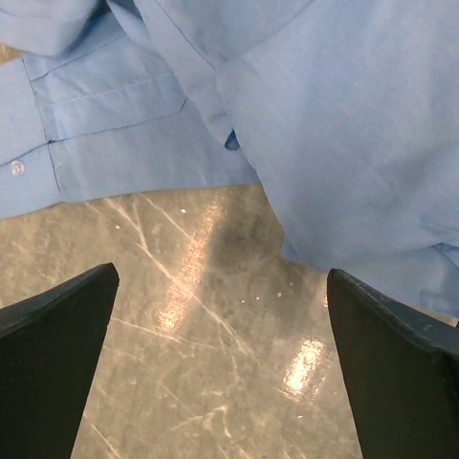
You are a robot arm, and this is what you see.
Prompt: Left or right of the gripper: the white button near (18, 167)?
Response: Left

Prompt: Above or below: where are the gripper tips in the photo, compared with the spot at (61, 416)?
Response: Above

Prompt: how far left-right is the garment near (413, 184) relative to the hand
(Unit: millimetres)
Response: Right by 104 millimetres

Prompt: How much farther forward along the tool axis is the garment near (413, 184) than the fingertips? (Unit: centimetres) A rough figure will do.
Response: Roughly 7 centimetres

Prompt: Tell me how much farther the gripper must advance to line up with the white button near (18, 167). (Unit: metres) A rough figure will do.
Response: Roughly 0.12 metres

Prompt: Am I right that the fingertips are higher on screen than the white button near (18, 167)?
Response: No

